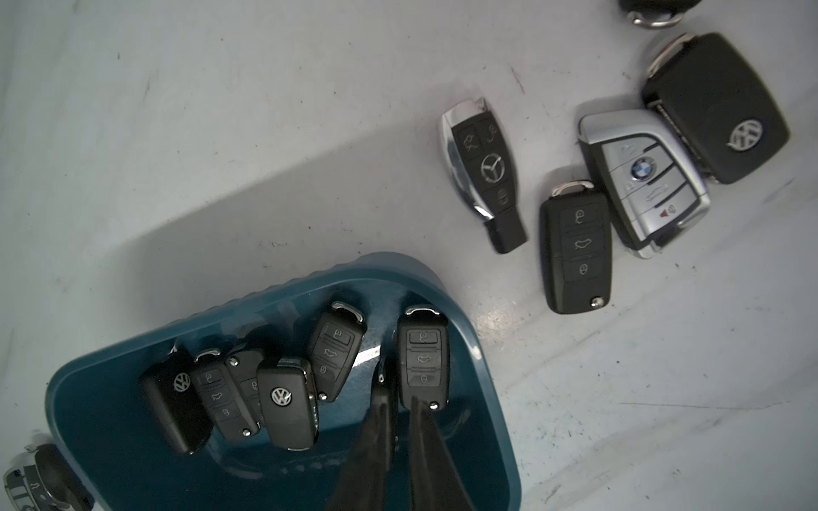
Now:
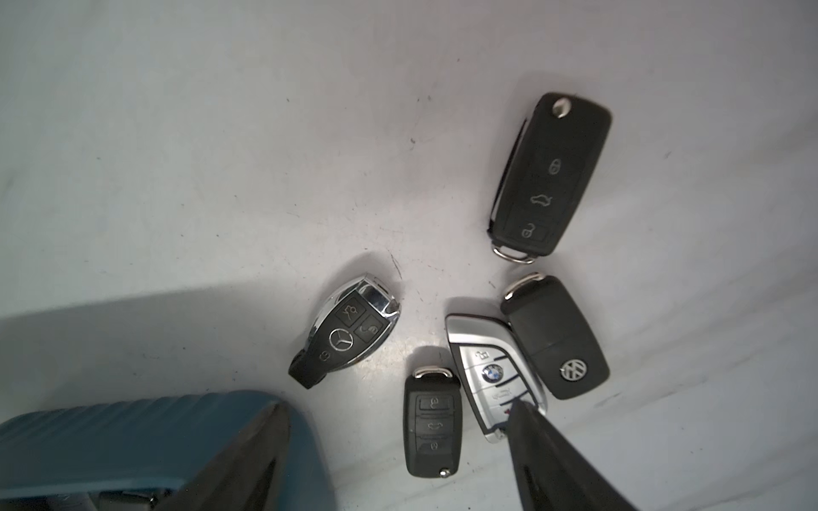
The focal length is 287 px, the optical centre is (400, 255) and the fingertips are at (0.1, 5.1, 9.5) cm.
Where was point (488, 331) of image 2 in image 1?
[632, 119]
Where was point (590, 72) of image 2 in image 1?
out of view
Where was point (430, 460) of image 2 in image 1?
[579, 288]
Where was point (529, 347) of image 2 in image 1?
[684, 124]
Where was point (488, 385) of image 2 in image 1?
[639, 185]
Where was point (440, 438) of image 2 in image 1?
[589, 258]
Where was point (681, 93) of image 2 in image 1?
out of view
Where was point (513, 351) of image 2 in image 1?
[665, 136]
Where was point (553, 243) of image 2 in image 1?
out of view
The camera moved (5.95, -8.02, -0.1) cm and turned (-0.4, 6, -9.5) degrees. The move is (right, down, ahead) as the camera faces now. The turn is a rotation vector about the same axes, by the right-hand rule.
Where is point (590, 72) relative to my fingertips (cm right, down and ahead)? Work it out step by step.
Match in image 1: out of view, so can't triangulate
Depth ≈ 12.6 cm
Right of the camera ≈ 8.4 cm
Down from the camera ≈ -7.5 cm
Offset = (right, down, depth) - fingertips = (8.4, -7.5, 12.6) - (0.1, 5.1, 9.5) = (8.3, -12.6, 3.1) cm
If I closed now, would that point be between the fingertips? no
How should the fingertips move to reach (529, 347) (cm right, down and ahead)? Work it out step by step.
Match in image 1: (684, 124)
Lens distortion: small
Corrected for the turn = (684, 124) rotated by (0.4, -6, 9.5) degrees = (646, 176)
Shift in y = 176 - 347 = -171 px
Pixels from centre = 176 - 255 = -79 px
Depth = (focal length × move down - pixels from centre × move ahead) / shift = (287 × (-8.02) - (-79) × (-0.1)) / (-171) = (-2301.74 - 7.9) / (-171) = -2309.64 / (-171) = 13.5 cm
Right of the camera ≈ 6.1 cm
Down from the camera ≈ 4.1 cm
Offset = (right, down, depth) - fingertips = (6.1, 4.1, 13.5) - (0.1, 5.1, 9.5) = (6.0, -1.0, 4.0) cm
If I closed now, would that point be between the fingertips? no
